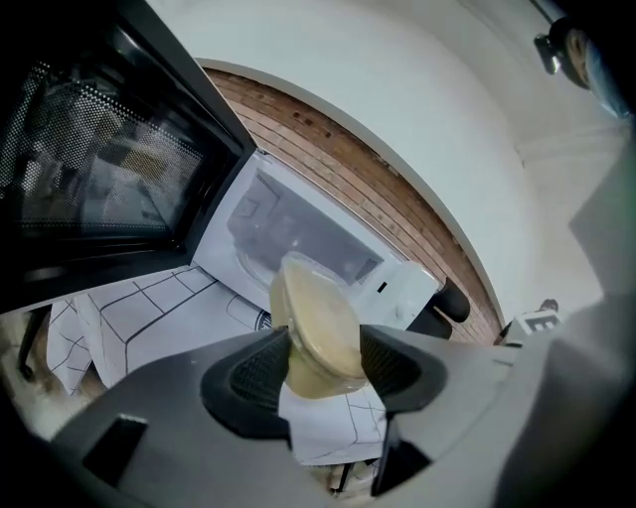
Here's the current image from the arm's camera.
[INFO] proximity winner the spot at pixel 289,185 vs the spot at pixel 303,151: spot at pixel 289,185
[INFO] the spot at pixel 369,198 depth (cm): 69
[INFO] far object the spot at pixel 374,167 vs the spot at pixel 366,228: spot at pixel 374,167
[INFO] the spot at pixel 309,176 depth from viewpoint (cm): 65
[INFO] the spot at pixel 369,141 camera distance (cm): 57
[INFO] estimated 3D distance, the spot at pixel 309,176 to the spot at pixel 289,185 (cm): 49
